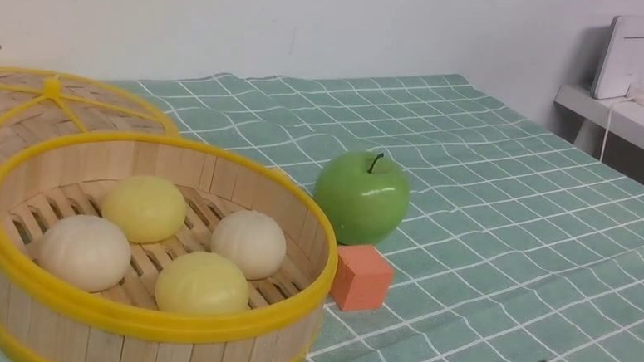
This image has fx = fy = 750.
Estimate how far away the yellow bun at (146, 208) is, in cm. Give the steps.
Real span ≈ 5.1 cm
Edges: (118, 183), (174, 233)
Apparent span = sqrt((174 - 118)^2 + (233 - 183)^2) = 75 px
Depth = focal length * real span / apparent span = 750 * 5.1 / 75 = 51.0 cm
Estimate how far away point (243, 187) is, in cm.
56.9
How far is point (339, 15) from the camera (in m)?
0.95
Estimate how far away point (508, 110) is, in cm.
108.5
